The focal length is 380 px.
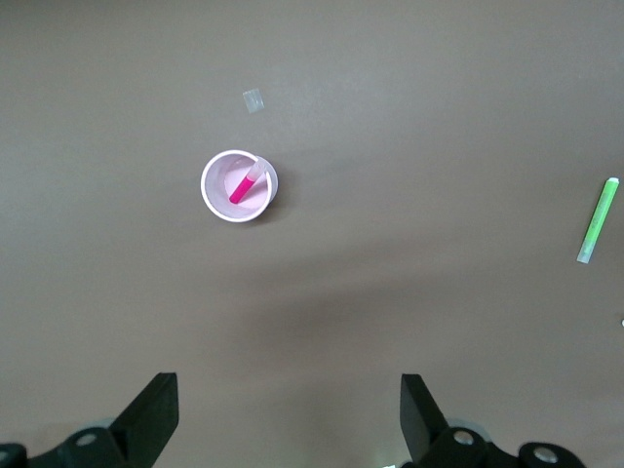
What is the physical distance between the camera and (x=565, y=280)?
58.5 cm

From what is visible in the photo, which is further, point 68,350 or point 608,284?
point 68,350

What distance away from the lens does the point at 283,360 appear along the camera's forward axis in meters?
0.62

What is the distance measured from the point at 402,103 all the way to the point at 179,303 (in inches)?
18.11

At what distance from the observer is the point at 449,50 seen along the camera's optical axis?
52.9cm

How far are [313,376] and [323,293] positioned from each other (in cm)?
14.5

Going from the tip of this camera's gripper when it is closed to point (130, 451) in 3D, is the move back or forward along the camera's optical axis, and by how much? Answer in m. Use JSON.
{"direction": "back", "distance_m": 0.074}

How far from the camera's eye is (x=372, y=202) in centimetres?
57.1

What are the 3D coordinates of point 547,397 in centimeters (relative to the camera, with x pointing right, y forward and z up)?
(38.6, 62.1, -26.4)

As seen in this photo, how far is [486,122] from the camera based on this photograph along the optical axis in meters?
0.55

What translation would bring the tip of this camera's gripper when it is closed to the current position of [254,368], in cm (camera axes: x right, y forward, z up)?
(-8.9, 46.0, -15.3)

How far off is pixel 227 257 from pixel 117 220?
0.18m

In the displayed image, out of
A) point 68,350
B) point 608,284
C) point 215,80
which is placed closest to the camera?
point 215,80

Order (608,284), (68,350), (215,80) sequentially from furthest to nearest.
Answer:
1. (68,350)
2. (608,284)
3. (215,80)

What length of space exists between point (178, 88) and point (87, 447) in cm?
54.2

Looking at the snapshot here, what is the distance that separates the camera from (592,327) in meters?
0.60

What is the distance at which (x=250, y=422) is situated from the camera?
25.31 inches

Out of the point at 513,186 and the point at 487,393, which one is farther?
the point at 487,393

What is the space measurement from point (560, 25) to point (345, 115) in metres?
0.32

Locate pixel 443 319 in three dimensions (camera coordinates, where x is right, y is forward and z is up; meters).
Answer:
(0.204, 0.601, -0.129)

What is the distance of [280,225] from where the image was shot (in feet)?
1.90

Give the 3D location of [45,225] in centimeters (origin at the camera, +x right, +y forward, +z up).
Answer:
(-42.4, 58.9, 2.0)

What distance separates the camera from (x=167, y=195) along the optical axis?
57.6 centimetres

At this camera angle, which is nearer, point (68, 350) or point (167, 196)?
point (167, 196)

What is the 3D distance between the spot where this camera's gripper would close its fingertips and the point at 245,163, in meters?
0.43

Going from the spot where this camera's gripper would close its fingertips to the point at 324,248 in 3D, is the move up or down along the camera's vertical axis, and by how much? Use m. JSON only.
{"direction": "up", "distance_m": 0.047}

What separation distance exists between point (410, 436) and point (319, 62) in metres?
0.52
